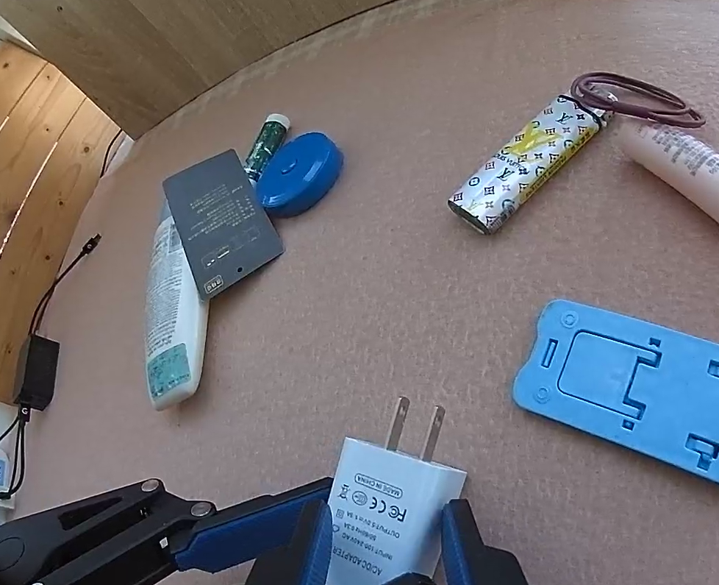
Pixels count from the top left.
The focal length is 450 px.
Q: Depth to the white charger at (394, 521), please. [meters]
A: 0.112
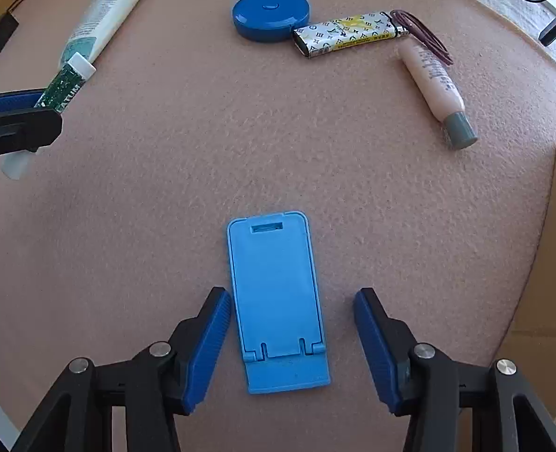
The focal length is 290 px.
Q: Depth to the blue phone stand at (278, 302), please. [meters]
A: 0.120
